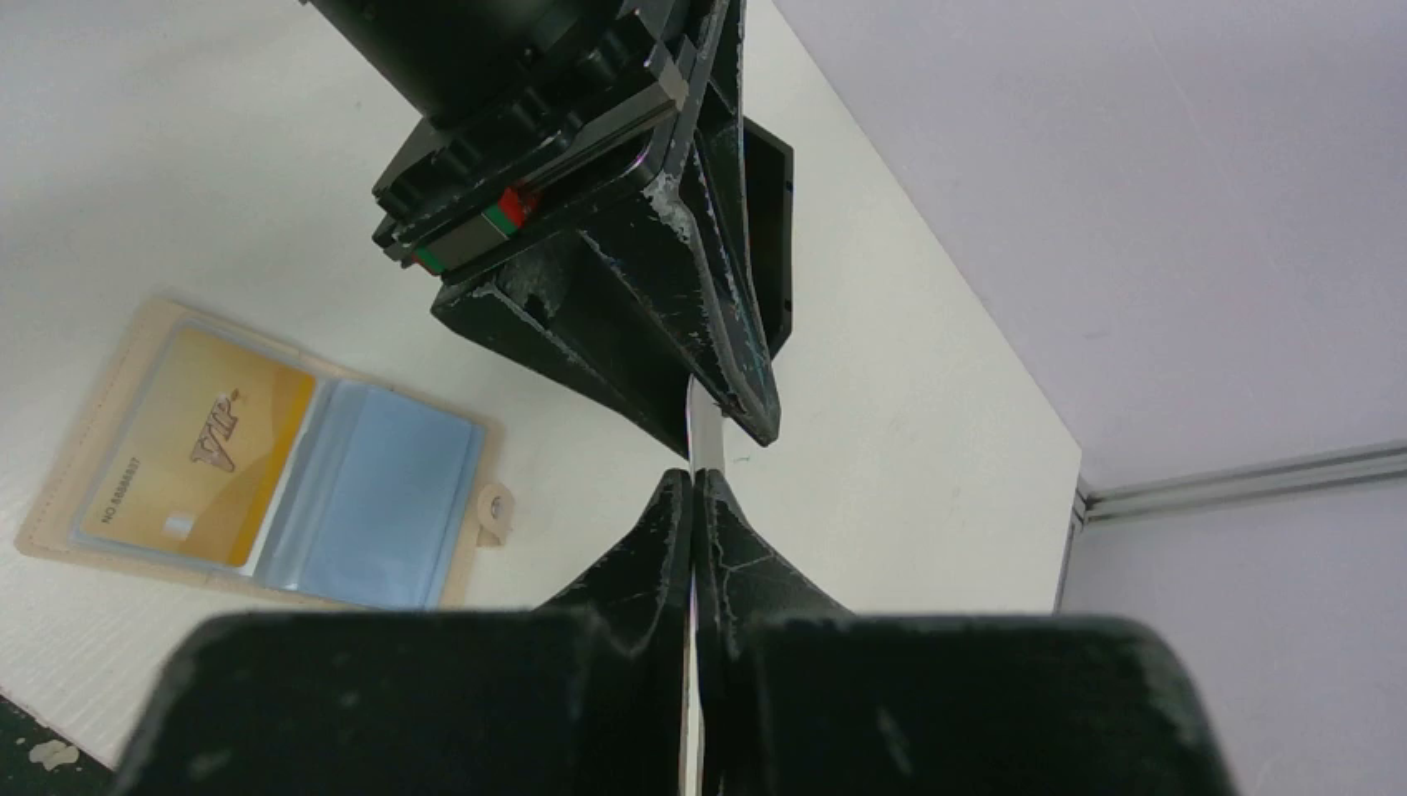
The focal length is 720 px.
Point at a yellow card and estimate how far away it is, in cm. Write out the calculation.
Position in the image: (188, 485)
Edge pixels: (160, 549), (244, 349)
Size in pixels = sqrt((244 - 160)^2 + (549 - 349)^2) = 217 px
Physical size ≈ 8.5 cm
Distance from the camera = focal length * physical size / size in pixels = 720 * 8.5 / 217 = 28.2 cm
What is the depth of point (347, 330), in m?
0.34
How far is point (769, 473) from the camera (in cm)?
48.7
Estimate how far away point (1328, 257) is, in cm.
57.6
